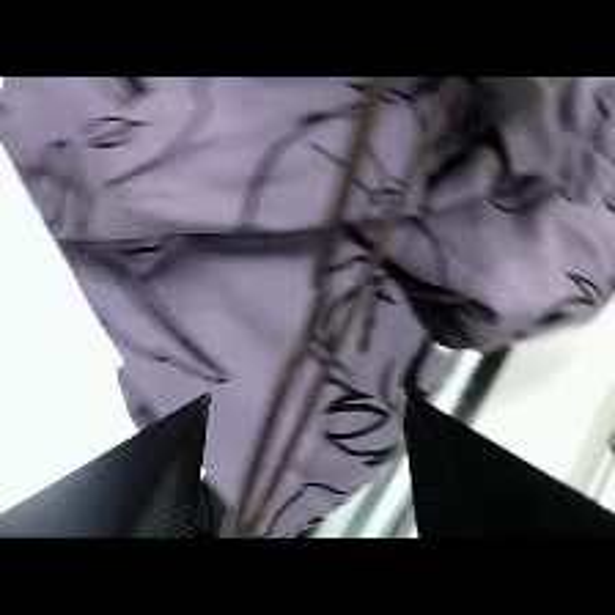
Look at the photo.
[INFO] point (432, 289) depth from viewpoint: 26 cm
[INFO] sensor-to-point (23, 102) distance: 29 cm
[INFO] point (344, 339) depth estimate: 26 cm
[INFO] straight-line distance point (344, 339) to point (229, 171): 8 cm
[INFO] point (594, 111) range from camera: 28 cm
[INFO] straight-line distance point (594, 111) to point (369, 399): 16 cm
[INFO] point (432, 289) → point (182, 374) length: 11 cm
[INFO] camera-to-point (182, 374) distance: 27 cm
